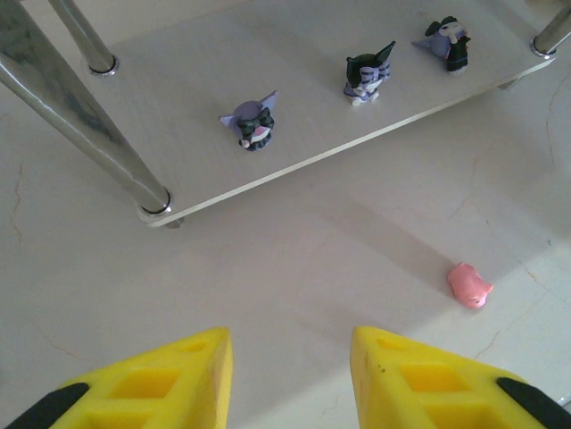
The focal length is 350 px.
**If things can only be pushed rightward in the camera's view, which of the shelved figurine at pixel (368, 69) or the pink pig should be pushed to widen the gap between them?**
The pink pig.

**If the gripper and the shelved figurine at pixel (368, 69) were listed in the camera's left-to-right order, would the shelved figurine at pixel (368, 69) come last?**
Yes.

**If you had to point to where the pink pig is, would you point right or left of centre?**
Right.

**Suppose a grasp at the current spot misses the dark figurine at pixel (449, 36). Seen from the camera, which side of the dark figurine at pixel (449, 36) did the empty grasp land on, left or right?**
Left.

